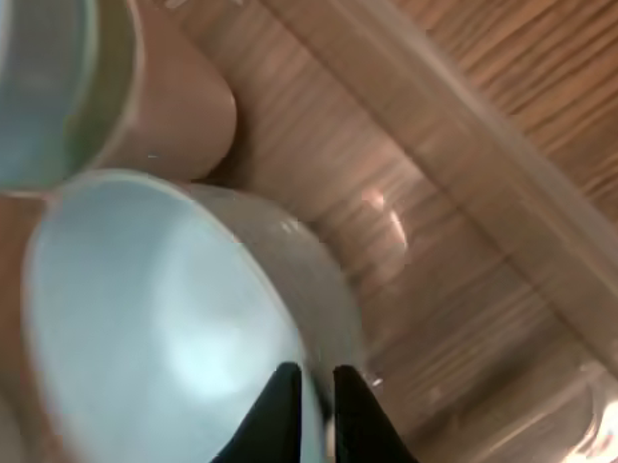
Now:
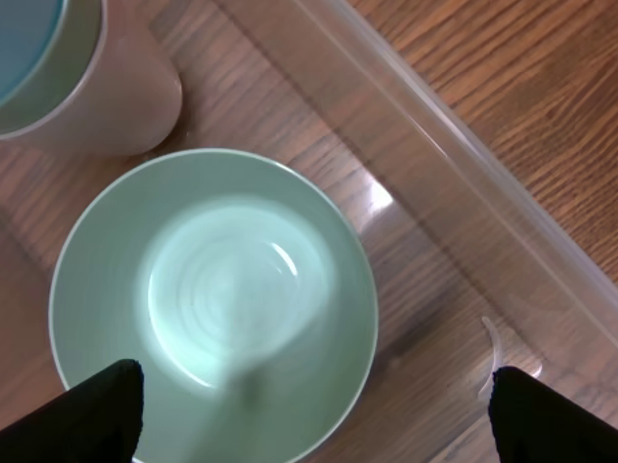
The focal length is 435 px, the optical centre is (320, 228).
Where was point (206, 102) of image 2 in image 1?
[263, 120]
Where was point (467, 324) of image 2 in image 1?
[562, 374]
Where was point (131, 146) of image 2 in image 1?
[186, 177]
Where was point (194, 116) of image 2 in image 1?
[250, 137]
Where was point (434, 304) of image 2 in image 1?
[522, 350]
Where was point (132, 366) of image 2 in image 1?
on the gripper
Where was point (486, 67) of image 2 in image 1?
[594, 69]
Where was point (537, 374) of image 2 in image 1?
out of view
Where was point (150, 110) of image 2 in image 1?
[203, 142]
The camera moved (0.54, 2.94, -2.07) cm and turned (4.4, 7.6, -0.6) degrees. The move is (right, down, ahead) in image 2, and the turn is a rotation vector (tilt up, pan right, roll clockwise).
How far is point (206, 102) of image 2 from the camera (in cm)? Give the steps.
In image 1: (263, 120)
Lens distortion: small
With the camera's turn undone = (263, 120) rotated by (-4.4, -7.6, 0.6) degrees = (205, 152)
Disparity in y = 152 - 102 = 50 px
Pixels from centre = 152 - 228 = -76 px
Depth = (focal length × move down - pixels from centre × move ahead) / disparity = (435 × 2.94 - (-76) × (-2.07)) / 50 = (1278.9 - 157.32) / 50 = 1121.58 / 50 = 22.4 cm
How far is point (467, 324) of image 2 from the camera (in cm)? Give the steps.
In image 1: (562, 374)
Lens distortion: small
With the camera's turn undone = (562, 374) rotated by (-4.4, -7.6, 0.6) degrees = (495, 404)
Disparity in y = 404 - 324 = 80 px
Pixels from centre = 404 - 228 = 176 px
Depth = (focal length × move down - pixels from centre × move ahead) / disparity = (435 × 2.94 - 176 × (-2.07)) / 80 = (1278.9 - (-364.32)) / 80 = 1643.22 / 80 = 20.5 cm
